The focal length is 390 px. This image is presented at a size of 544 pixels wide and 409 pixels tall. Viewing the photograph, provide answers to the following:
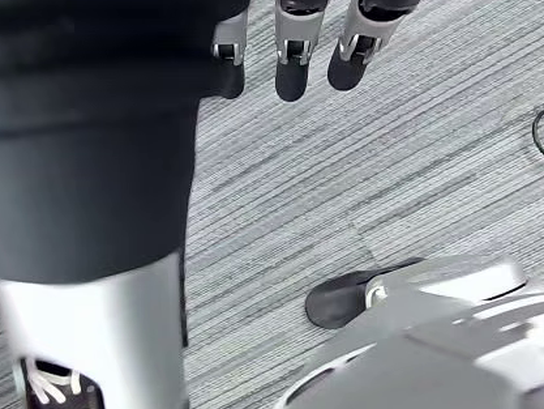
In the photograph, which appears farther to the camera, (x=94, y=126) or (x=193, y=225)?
(x=193, y=225)

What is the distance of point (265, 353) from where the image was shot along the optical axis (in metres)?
0.61

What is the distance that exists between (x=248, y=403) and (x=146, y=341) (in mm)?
611

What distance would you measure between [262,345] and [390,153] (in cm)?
35.0

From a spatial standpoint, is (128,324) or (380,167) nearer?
(128,324)

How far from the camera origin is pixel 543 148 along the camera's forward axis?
23.05 inches

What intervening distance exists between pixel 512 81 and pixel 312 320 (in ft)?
1.48

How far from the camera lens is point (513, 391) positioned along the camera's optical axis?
12.3cm

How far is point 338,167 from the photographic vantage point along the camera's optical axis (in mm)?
617

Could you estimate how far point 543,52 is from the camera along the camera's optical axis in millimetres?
596

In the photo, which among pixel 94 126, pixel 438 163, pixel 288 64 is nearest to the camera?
pixel 94 126

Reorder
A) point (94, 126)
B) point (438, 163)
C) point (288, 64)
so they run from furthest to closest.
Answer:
point (438, 163) → point (288, 64) → point (94, 126)

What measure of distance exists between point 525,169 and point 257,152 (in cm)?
38.0

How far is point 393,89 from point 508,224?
250mm

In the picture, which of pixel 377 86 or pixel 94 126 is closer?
pixel 94 126

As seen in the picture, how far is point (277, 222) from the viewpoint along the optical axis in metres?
0.62

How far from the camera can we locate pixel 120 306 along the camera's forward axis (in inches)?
2.31

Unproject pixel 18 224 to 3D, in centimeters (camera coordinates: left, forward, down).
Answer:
(3.4, 5.0, 0.3)

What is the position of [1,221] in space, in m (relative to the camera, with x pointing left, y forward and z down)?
(0.037, 0.050, 0.002)

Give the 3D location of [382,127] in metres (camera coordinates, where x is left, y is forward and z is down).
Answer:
(-0.167, 0.614, -0.118)

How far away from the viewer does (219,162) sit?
0.64 m

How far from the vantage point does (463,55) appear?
23.95 inches
